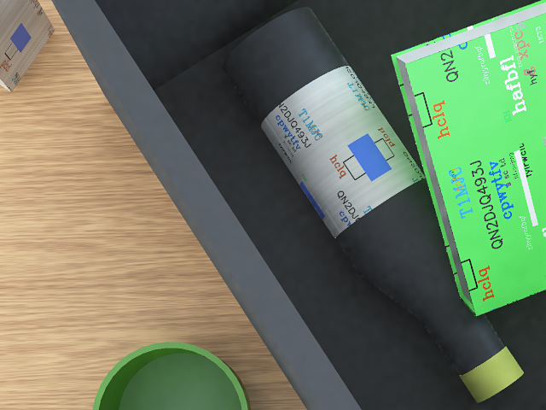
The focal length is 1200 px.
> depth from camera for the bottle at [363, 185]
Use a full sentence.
The bottle at [363, 185] appears at a camera distance of 64 centimetres.
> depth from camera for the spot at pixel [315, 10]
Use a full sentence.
The spot at pixel [315, 10] appears at a camera distance of 71 centimetres.
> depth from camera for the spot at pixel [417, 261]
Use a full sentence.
The spot at pixel [417, 261] appears at a camera distance of 63 centimetres.
